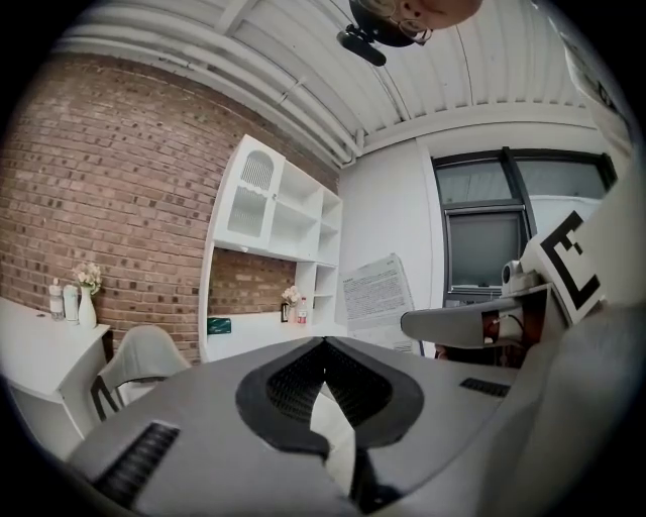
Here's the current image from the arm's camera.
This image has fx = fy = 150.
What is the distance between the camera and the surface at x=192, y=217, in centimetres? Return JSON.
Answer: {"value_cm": 76.1}
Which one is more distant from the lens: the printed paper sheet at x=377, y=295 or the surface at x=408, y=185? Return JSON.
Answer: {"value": "surface at x=408, y=185"}
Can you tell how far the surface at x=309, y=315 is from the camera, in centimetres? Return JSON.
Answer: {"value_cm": 109.9}
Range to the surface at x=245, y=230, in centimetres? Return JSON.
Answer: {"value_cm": 77.1}
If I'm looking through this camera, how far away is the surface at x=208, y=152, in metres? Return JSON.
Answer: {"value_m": 0.787}
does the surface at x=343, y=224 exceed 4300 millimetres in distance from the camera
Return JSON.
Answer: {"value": false}
